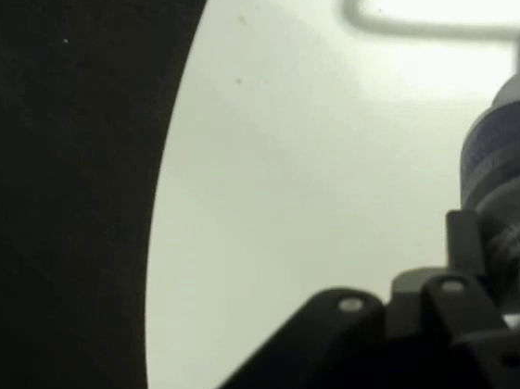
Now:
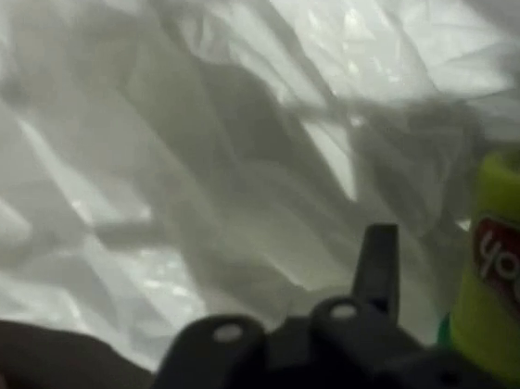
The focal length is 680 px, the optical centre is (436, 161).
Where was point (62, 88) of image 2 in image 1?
out of view
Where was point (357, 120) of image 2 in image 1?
out of view
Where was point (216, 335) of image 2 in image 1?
on the gripper
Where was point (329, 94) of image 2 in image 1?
out of view
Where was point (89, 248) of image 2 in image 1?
out of view
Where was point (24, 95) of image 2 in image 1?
out of view
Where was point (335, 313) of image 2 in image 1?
on the gripper
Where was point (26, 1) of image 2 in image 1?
out of view
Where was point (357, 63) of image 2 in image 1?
out of view
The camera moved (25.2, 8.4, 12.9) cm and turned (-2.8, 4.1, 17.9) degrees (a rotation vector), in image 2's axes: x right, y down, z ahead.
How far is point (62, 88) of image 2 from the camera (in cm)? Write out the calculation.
In image 1: out of view, so can't triangulate
Depth ≈ 12.6 cm
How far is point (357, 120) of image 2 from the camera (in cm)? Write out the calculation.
In image 1: out of view, so can't triangulate
Depth ≈ 17.6 cm
